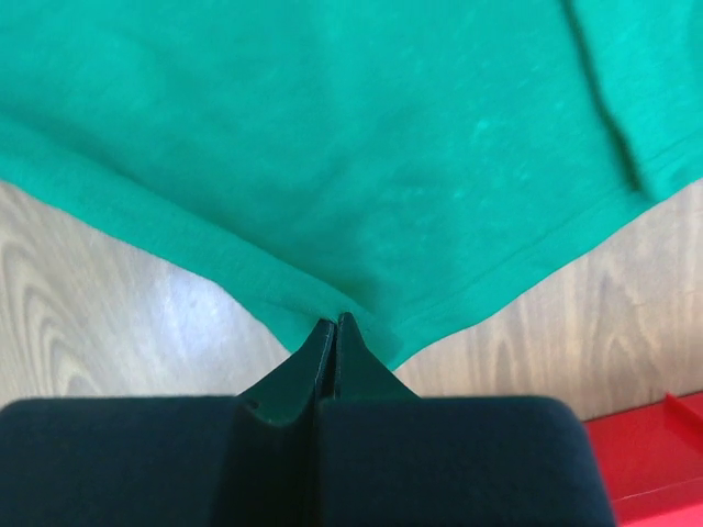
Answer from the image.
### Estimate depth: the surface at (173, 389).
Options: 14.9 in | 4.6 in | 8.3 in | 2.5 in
8.3 in

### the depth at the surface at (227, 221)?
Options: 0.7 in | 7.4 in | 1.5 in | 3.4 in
7.4 in

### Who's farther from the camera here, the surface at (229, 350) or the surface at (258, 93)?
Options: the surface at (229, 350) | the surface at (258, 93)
the surface at (229, 350)

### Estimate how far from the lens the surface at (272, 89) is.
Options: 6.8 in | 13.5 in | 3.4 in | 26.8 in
6.8 in

